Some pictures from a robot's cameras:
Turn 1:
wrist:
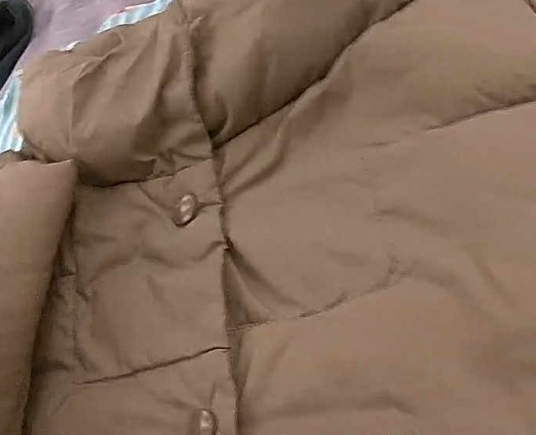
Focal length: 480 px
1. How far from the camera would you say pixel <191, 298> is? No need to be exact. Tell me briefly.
Roughly 187 millimetres from the viewpoint.
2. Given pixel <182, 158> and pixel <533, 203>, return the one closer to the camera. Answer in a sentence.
I'd say pixel <533, 203>.
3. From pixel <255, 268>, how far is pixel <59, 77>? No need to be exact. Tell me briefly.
Roughly 166 millimetres in a straight line.
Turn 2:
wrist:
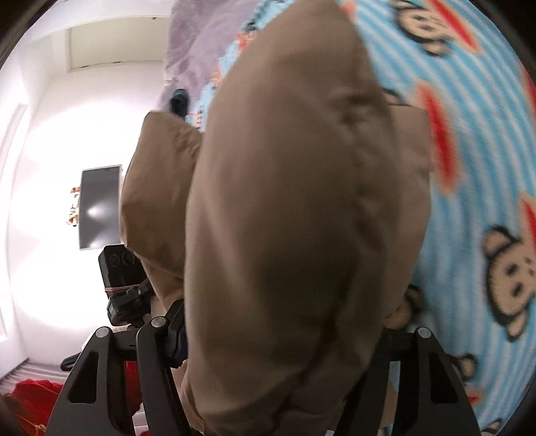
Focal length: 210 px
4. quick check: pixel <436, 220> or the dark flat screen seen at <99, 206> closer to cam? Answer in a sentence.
The closer one is pixel <436, 220>.
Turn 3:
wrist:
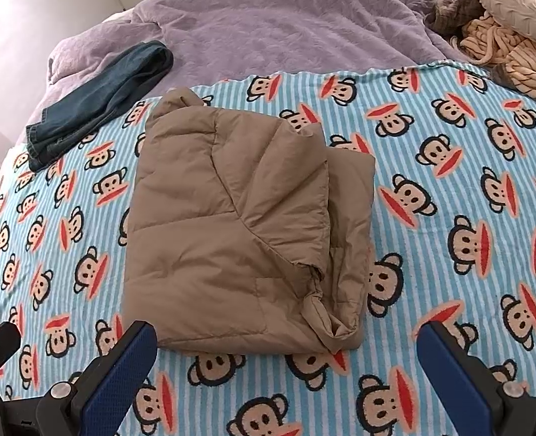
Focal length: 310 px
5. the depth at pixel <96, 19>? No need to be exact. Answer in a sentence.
I'd estimate 1899 millimetres.
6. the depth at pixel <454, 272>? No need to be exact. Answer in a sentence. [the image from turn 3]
Pixel <454, 272> sits about 325 millimetres away.
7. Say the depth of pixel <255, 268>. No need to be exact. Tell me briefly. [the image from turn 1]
181 millimetres.
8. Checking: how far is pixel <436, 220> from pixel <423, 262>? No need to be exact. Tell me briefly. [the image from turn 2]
Best guess: 32 millimetres.
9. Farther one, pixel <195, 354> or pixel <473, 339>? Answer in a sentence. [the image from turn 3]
It would be pixel <195, 354>.
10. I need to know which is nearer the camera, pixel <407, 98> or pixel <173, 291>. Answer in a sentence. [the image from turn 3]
I'd say pixel <173, 291>.
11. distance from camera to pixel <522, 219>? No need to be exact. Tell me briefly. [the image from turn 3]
About 333 millimetres.
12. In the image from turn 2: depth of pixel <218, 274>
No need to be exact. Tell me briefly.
Approximately 57 millimetres.
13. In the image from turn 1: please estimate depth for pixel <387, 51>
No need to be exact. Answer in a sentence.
Pixel <387, 51> sits about 189 millimetres away.
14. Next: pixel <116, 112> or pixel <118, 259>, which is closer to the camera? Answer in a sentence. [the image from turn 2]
Pixel <118, 259> is nearer.
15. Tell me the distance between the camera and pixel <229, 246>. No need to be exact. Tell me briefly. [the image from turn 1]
193 millimetres, roughly.
